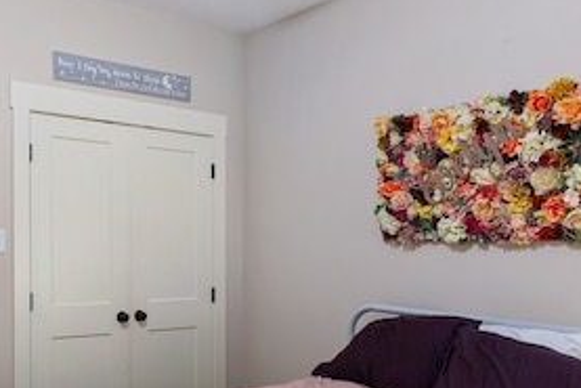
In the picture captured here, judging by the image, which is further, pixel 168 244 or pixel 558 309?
pixel 168 244

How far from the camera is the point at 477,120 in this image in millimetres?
2999

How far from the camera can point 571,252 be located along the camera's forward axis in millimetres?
2748

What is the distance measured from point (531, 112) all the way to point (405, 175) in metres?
0.62

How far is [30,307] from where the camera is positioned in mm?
3001

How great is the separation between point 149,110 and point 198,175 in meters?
0.51

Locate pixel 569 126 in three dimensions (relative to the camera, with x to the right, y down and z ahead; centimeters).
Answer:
(103, -24, 272)

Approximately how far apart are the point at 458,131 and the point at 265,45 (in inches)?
57.6

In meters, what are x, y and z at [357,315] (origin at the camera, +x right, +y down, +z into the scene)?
(0.31, 0.61, 3.26)

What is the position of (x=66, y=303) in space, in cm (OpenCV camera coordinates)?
(-118, 58, 316)

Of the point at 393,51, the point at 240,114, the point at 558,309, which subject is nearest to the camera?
the point at 558,309

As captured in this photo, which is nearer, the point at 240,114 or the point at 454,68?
the point at 454,68

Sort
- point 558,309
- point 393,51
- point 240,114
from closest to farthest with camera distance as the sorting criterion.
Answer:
point 558,309
point 393,51
point 240,114

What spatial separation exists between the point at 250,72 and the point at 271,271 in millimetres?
1270

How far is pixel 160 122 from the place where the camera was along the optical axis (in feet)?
11.9

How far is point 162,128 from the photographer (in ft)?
12.0

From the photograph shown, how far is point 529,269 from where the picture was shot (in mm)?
2861

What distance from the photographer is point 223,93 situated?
4.01 metres

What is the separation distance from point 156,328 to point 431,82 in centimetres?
194

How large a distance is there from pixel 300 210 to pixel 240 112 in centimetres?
81

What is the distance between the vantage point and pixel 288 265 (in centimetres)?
377

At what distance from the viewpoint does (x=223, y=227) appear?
13.0ft
